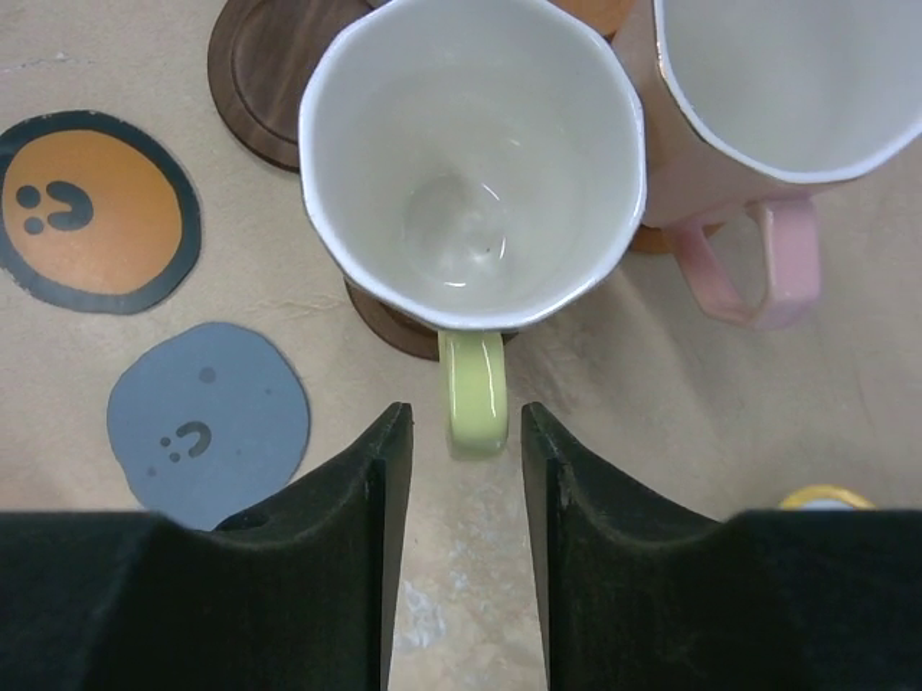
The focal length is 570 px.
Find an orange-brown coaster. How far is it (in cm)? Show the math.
Location: (101, 223)
Edge pixels: (100, 114), (100, 311)
Span in pixels = 311 - 114 = 197 px
Actual span ≈ 8.4 cm
Depth = focal length · actual span / span in pixels = 570 · 8.4 / 197 = 24.3 cm
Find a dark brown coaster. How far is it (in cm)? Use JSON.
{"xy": [267, 46], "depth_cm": 23.7}
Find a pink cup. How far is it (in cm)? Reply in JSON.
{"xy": [775, 100], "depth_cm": 19.4}
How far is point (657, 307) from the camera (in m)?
0.259
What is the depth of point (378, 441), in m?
0.114
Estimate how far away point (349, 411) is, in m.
0.248
